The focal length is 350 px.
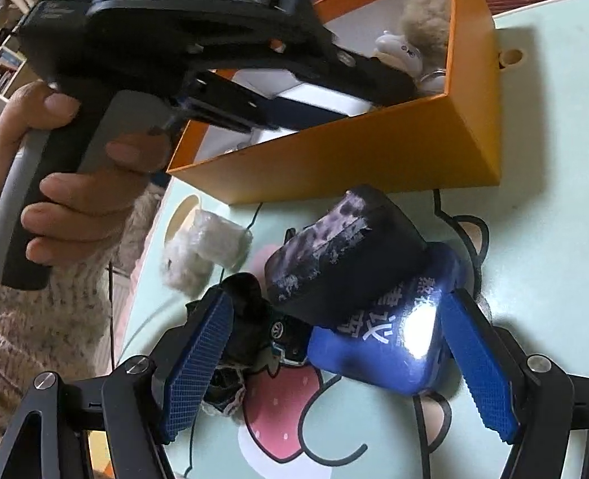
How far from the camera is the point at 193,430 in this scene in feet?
0.78

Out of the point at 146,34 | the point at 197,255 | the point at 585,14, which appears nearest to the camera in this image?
the point at 146,34

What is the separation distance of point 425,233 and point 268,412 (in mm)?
137

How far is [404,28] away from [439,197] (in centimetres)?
11.6

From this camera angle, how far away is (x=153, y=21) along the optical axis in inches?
3.56

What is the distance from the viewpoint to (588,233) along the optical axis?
0.10 metres

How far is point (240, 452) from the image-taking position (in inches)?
7.61

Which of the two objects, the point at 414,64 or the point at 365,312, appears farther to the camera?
the point at 414,64

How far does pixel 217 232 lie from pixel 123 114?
0.14 m

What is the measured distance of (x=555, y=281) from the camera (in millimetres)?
107

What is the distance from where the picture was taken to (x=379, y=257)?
0.12 meters

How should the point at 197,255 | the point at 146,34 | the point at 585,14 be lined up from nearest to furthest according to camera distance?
the point at 146,34
the point at 585,14
the point at 197,255

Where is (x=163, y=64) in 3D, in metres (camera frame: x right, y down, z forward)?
(-0.051, -0.063, 0.111)

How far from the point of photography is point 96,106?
11.5 centimetres

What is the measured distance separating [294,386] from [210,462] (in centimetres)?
10.3

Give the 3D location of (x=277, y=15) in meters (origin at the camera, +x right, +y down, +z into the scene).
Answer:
(-0.007, -0.070, 0.094)

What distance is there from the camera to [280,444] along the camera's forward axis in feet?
0.57

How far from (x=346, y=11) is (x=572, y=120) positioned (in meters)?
0.17

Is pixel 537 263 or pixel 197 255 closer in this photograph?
pixel 537 263

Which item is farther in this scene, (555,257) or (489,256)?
(489,256)

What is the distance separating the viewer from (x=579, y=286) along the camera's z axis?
0.324 ft

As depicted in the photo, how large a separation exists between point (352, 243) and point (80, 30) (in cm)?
12.6

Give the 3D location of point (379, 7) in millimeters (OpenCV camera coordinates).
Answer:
(55, -159, 195)
